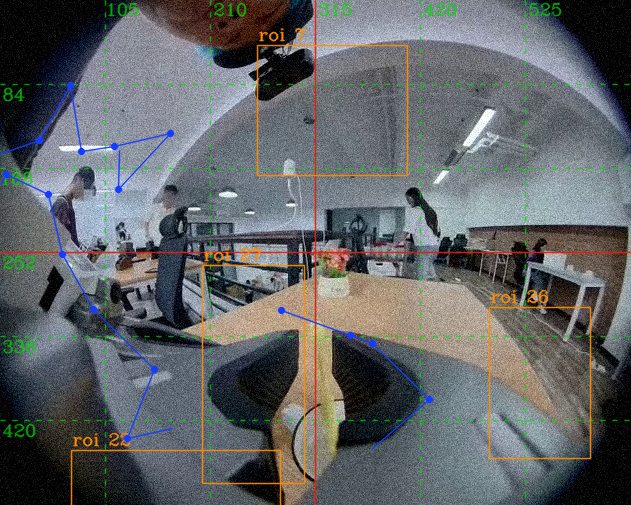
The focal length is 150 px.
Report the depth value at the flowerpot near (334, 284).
approx. 0.52 meters

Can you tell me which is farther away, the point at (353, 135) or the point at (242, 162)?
the point at (242, 162)

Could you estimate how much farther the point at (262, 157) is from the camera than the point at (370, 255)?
approx. 1.86 meters

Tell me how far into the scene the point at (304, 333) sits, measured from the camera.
approx. 0.33 meters

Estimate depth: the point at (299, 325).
approx. 0.37 meters

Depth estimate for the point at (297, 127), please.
approx. 2.55 meters

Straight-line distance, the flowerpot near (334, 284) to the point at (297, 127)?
approx. 3.48 meters

